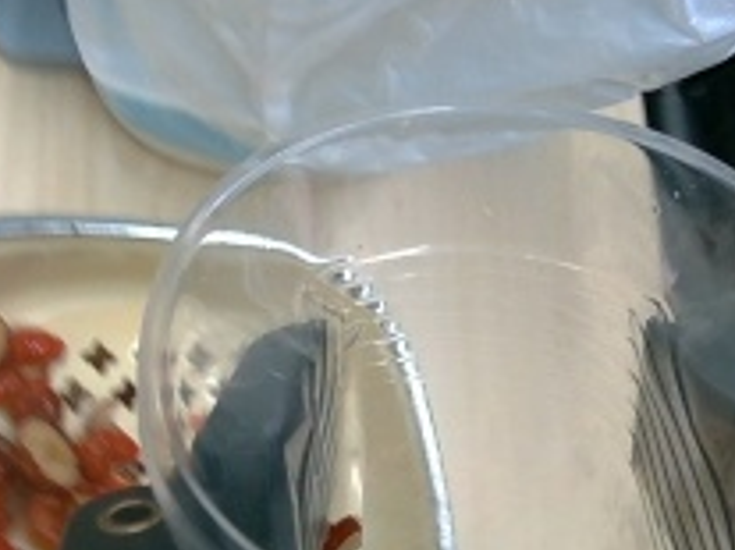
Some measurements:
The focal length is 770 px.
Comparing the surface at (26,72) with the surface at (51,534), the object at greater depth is the surface at (26,72).
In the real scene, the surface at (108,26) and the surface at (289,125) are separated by 6.6 cm, point to point.
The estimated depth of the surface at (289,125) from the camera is 26.8 cm.
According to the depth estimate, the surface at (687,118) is 178.1 cm from the camera.
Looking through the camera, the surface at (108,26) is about 26.5 cm away.
